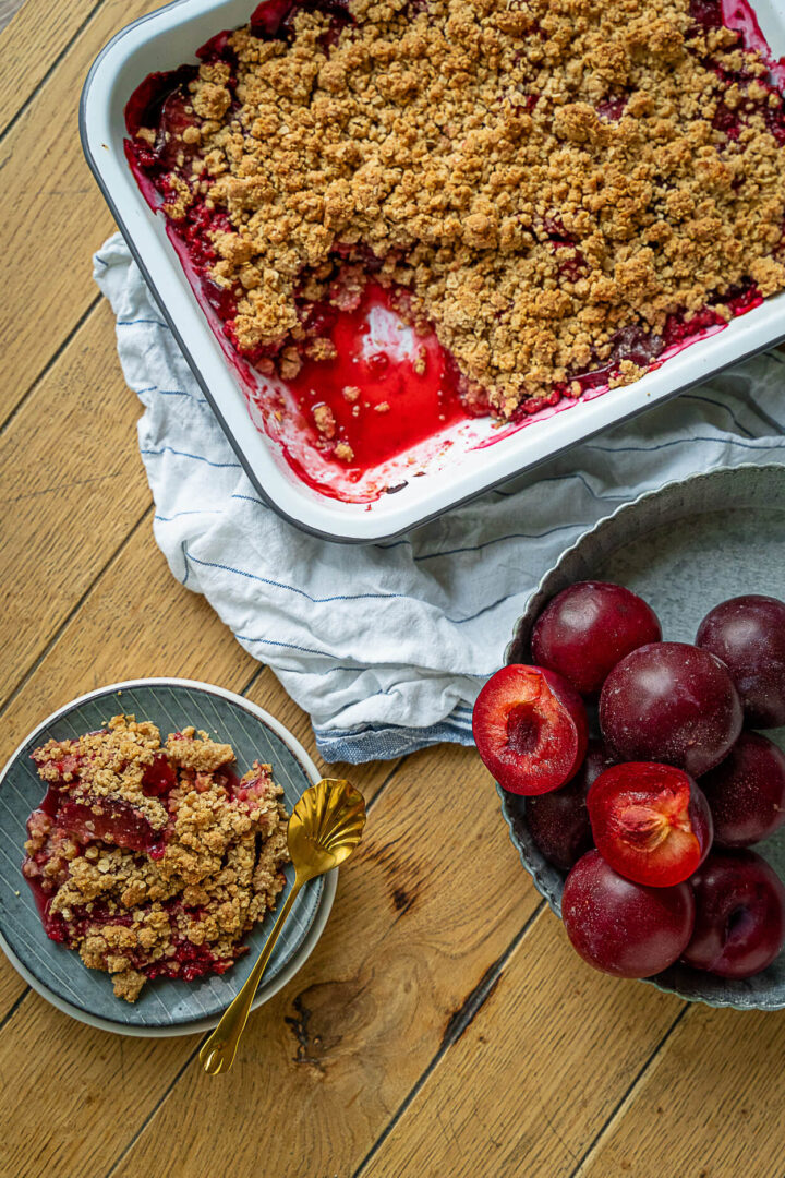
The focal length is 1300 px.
By how much does the camera's distance to point (255, 767) exceed its distance to the dark red plum at pixel (671, 707)? Round it.
=> 10 centimeters
Estimate depth: the spoon handle. Round it.
=> 59 centimeters
What's the camera depth reading for point (233, 166)? Round it.
=> 61 centimeters
What depth does the camera see the plum flesh at pixel (530, 730) at? Round it.
=> 54 centimeters
How much distance separates the camera from point (327, 524)? Round it.
=> 60 centimeters
Please estimate how far the plum flesh at pixel (530, 730) lies from the spoon handle at pixel (243, 1000). Round it.
=> 18 centimeters
From point (255, 767), how far is the gold spoon at pixel (310, 857)? Round it.
=> 5 centimeters
At what distance from the camera does the gold spoon appear? Round it.
=> 59 centimeters
